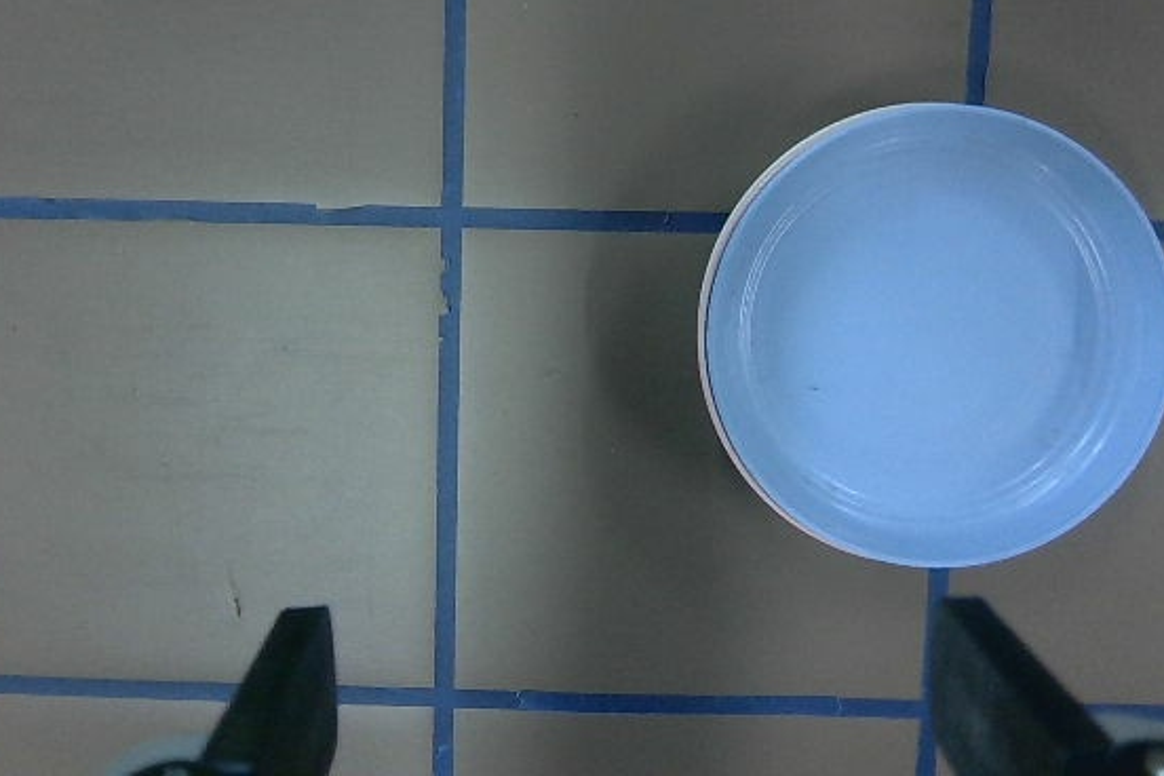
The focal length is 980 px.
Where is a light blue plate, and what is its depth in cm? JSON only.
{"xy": [939, 306], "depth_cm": 46.0}
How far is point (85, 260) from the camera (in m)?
0.468
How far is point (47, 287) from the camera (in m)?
0.470
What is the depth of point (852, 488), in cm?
46.4
